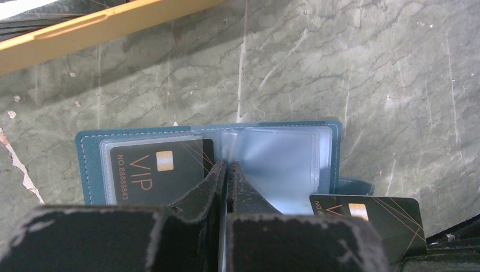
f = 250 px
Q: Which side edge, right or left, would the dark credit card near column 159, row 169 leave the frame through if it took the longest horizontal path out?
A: right
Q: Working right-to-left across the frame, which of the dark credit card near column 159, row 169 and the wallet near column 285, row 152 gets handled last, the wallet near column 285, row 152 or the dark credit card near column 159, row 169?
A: the dark credit card
